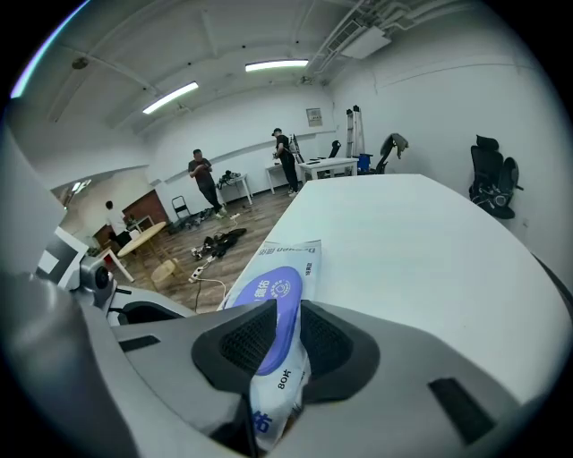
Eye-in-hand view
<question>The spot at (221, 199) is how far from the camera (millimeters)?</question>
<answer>Approximately 3750 mm</answer>
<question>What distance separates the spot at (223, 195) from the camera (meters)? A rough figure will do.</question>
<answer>Approximately 3.70 m</answer>
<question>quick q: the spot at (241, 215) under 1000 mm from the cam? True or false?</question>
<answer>False</answer>
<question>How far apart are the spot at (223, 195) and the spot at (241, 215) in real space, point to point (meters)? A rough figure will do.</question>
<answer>Approximately 1.48 m</answer>
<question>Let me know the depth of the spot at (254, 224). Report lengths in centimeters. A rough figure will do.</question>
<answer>Approximately 223 cm</answer>
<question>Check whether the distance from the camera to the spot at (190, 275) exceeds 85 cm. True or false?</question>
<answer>True</answer>
